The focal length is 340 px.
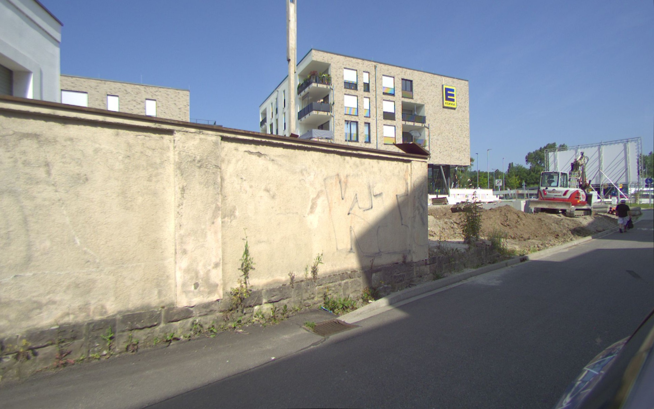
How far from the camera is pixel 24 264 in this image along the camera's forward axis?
311 centimetres

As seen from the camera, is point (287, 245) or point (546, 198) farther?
point (546, 198)

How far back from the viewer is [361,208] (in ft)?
19.5

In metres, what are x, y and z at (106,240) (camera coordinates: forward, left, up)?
(3.51, 2.24, -0.40)

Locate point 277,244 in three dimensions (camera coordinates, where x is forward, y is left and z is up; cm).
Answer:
(482, 64, -60)

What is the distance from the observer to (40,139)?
3185mm

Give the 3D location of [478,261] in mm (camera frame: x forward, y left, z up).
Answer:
(8458, -3905, -1474)

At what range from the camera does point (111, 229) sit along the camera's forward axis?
3581 mm

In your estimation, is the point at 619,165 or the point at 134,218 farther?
the point at 619,165

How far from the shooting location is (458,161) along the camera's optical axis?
157ft

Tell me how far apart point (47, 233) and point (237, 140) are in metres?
2.23

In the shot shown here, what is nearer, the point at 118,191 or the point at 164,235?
the point at 118,191

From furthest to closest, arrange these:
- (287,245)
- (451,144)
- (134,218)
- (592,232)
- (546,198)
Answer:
1. (451,144)
2. (546,198)
3. (592,232)
4. (287,245)
5. (134,218)

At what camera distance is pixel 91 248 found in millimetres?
3431

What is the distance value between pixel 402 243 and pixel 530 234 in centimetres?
1008

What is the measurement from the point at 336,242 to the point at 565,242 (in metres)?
11.4

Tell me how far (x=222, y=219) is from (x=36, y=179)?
1844 mm

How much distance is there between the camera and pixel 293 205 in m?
5.02

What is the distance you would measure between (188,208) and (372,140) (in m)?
39.4

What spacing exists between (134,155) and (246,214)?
1494 millimetres

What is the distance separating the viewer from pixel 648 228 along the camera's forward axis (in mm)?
17828

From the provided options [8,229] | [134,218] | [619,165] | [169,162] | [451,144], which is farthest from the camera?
[451,144]

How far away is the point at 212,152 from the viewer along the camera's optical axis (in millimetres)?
4204
